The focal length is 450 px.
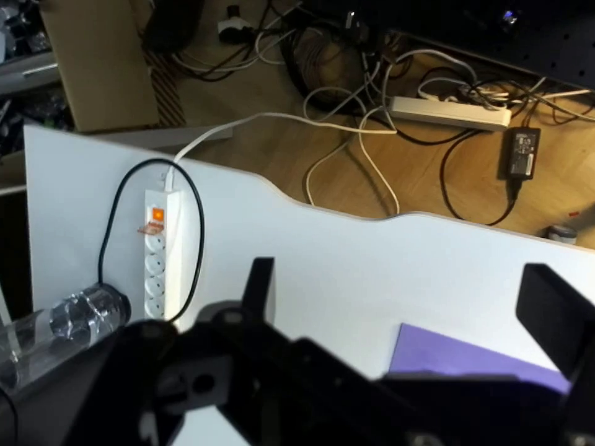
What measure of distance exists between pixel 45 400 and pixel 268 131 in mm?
976

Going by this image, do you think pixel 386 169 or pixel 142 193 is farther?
pixel 386 169

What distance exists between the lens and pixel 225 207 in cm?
74.9

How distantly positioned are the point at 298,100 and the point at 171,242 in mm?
788

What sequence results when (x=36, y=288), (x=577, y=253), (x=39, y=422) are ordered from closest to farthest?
(x=577, y=253)
(x=39, y=422)
(x=36, y=288)

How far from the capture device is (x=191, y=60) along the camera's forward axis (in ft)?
4.932

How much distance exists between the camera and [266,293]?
130mm

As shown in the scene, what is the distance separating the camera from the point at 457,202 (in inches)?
51.34

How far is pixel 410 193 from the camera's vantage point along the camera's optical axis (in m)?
1.344

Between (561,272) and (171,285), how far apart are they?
0.606m

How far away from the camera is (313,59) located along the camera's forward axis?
1.358m

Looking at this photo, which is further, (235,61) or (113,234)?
(235,61)

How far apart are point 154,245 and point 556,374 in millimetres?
640

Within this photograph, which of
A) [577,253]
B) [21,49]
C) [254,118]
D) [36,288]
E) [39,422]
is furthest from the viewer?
[254,118]

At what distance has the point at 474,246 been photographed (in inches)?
24.42

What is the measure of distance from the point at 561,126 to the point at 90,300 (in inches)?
46.69

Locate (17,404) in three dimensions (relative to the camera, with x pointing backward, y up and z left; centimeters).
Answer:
(-69.1, -27.0, 41.6)

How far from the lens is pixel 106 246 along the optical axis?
33.88 inches

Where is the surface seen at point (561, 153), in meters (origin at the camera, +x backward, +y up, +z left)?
(-1.186, 0.186, -0.701)

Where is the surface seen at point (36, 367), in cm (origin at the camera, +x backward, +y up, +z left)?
(-74.2, -23.0, 41.6)

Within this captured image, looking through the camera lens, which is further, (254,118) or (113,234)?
(254,118)

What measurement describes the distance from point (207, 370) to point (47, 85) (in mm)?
1291

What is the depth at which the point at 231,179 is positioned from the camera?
0.733 m
